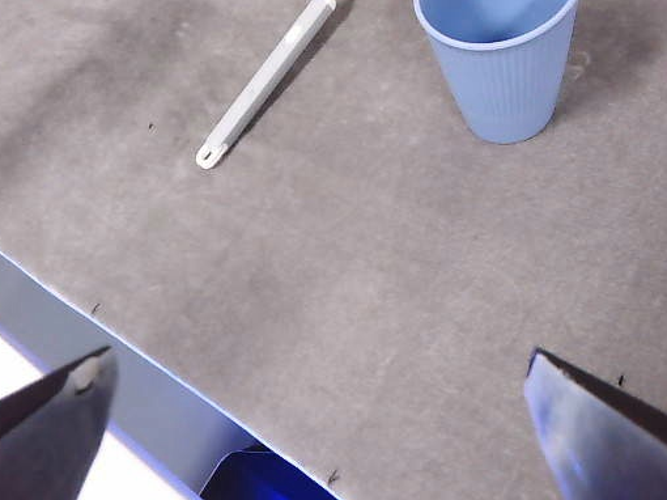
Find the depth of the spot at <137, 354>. 410 mm.
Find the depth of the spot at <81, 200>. 481 mm.
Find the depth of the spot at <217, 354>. 388 mm.
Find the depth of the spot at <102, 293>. 438 mm.
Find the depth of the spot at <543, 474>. 302 mm.
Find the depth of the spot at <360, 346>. 359 mm.
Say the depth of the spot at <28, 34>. 592 mm.
